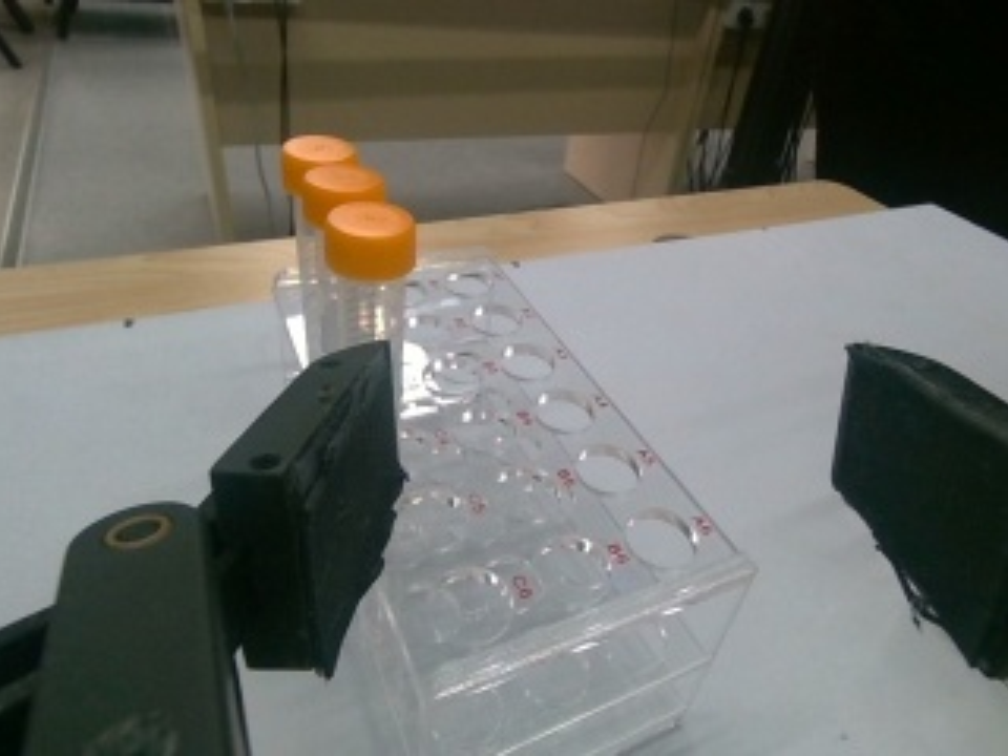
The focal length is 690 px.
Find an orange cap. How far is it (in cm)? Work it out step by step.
Location: (370, 228)
Edge pixels: (326, 240), (414, 240)
Size in pixels = 414 - 326 = 88 px
True size ≈ 2.0 cm
Depth = focal length · true size / size in pixels = 690 · 2.0 / 88 = 15.7 cm
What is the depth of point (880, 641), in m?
0.23
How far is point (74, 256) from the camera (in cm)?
158.7
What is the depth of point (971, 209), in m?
1.14
